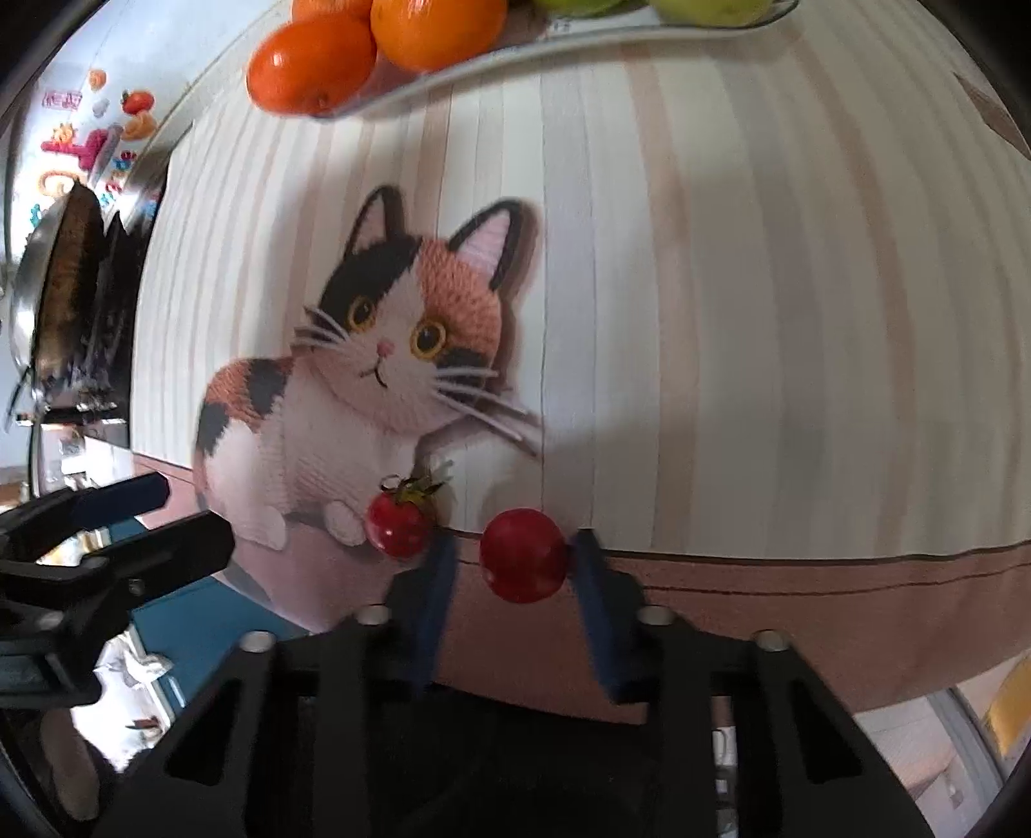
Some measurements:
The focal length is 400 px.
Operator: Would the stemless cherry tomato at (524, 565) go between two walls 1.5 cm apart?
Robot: No
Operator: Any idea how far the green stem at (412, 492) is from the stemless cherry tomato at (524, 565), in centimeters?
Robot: It's about 5.6 cm.
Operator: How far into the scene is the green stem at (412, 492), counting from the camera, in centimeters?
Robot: It's roughly 14.8 cm from the lens.
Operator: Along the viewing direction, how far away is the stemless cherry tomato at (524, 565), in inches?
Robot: It's 4.5 in away.
